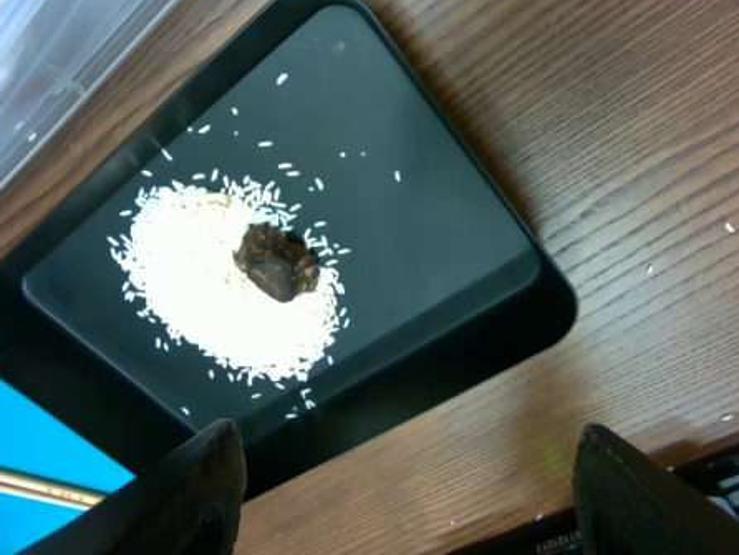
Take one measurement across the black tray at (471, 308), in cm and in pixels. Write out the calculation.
Real size ≈ 19.8 cm
Edges: (128, 139), (396, 424)
Apparent size = √((396 − 128)² + (424 − 139)²) = 391 px
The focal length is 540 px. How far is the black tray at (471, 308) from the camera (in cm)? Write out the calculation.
Depth = focal length × real size ÷ apparent size = 540 × 19.8 ÷ 391 = 27.3 cm
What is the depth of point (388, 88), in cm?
23.6
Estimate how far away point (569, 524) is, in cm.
34.2
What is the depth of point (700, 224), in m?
0.26
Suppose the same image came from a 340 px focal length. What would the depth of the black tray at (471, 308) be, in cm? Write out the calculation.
Depth = focal length × real size ÷ apparent size = 340 × 19.8 ÷ 391 = 17.2 cm
